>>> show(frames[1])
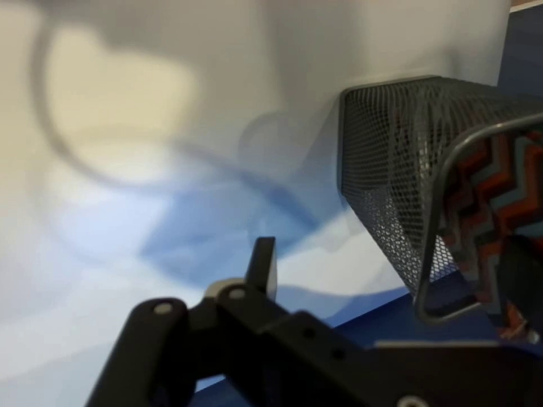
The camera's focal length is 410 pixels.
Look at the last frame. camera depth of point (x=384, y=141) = 18.5 centimetres
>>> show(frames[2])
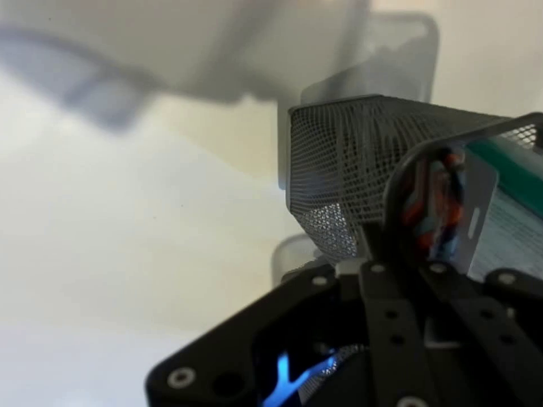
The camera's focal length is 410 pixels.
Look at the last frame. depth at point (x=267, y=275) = 31.4 centimetres
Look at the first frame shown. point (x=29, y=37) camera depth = 17.0 centimetres
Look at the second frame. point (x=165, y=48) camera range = 21.7 centimetres
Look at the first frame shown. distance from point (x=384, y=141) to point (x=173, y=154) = 10.4 centimetres
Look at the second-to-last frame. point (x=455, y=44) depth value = 24.0 centimetres
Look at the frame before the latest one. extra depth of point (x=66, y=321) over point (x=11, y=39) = 6.9 centimetres
